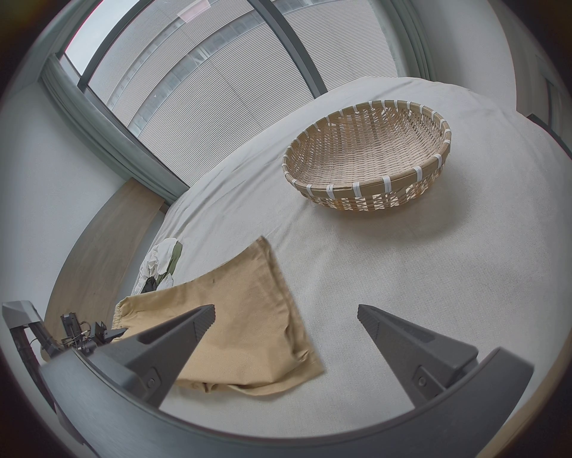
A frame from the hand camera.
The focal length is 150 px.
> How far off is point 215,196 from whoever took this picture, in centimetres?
61.4 centimetres
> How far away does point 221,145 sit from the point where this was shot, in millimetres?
1102 millimetres
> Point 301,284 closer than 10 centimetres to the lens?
no
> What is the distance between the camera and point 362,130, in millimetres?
286 millimetres
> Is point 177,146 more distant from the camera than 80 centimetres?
yes
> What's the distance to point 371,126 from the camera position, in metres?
0.271 metres
